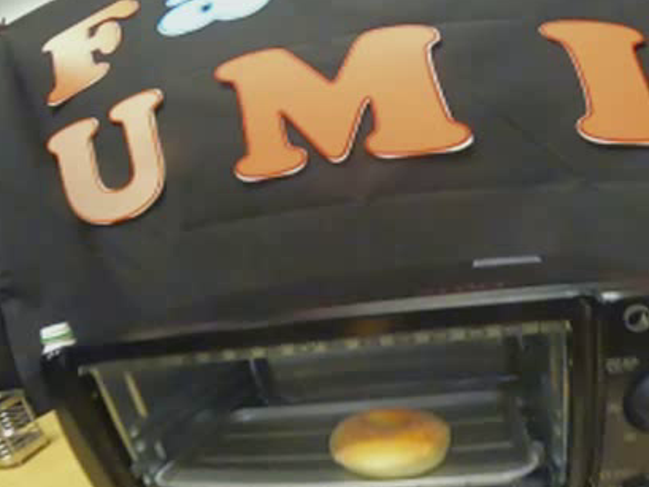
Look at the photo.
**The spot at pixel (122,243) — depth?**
Approximately 29.5 inches

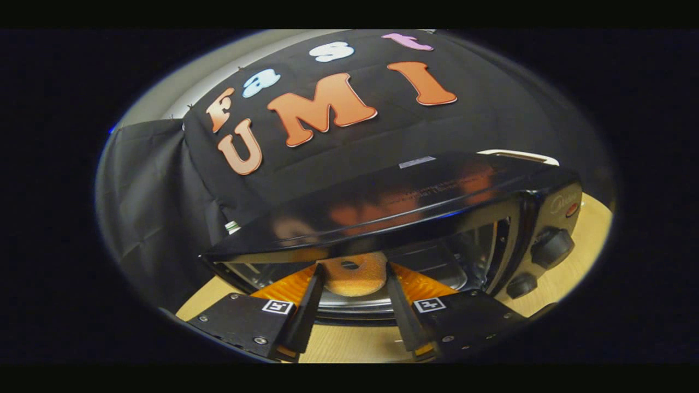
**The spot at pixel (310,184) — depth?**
Approximately 25.3 inches

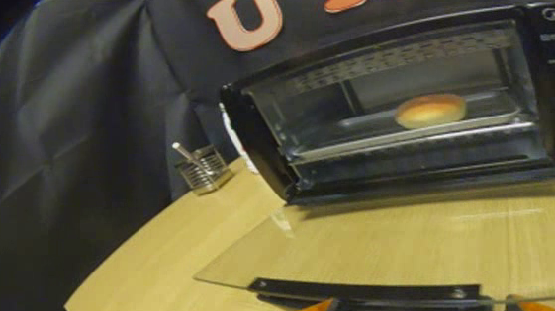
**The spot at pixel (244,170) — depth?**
Approximately 28.7 inches

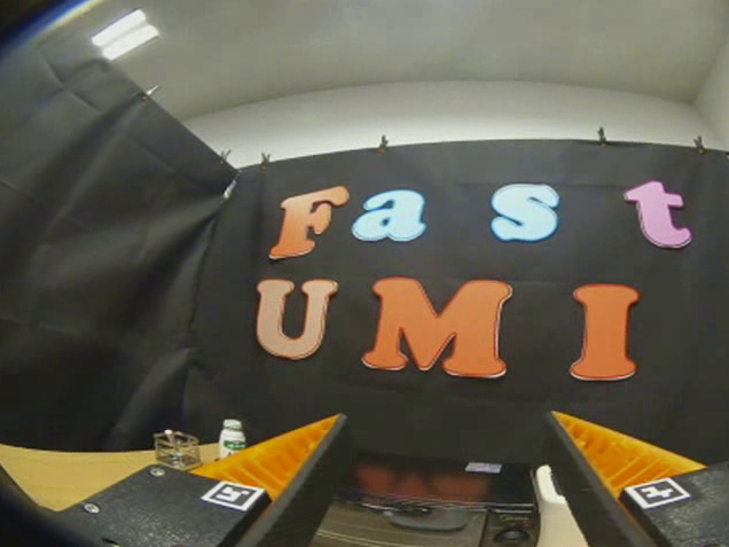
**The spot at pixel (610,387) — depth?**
Approximately 18.8 inches

